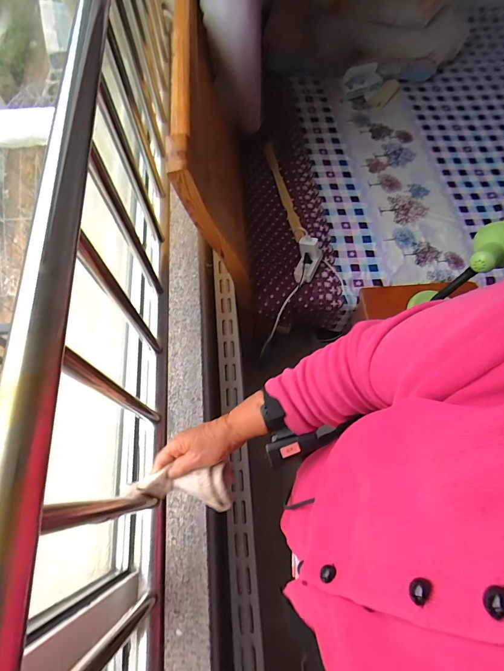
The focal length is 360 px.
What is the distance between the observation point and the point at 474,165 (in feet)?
4.339

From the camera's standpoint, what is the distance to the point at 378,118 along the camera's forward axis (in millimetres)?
1388

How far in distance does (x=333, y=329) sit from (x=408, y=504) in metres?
1.063

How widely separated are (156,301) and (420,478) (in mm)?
563

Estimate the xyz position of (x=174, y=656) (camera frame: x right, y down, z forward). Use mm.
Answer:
(-124, 517, 575)

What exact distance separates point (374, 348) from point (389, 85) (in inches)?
58.75

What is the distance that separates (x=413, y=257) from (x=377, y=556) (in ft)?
3.636

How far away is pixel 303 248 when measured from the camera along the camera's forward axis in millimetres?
1102

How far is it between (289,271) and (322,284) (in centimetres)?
11.1

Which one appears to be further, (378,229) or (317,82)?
(317,82)

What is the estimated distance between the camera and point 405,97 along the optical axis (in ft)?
4.617

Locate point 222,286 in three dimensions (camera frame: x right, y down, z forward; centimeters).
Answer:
(-9.2, -15.0, 110.7)

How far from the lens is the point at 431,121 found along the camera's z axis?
1404 mm

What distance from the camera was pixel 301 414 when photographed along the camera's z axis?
1.486ft

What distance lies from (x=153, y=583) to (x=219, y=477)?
187mm

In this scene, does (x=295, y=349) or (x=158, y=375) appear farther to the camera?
(x=295, y=349)

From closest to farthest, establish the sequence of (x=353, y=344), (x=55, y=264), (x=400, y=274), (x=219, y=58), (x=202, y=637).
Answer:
1. (x=55, y=264)
2. (x=353, y=344)
3. (x=202, y=637)
4. (x=219, y=58)
5. (x=400, y=274)

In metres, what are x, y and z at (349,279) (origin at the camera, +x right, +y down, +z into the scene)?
(0.307, -0.176, 1.129)

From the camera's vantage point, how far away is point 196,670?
1.871ft

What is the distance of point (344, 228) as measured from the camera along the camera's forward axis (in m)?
1.227

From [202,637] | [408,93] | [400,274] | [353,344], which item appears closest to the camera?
[353,344]

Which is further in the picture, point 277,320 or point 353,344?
point 277,320

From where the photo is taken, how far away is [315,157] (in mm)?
1361
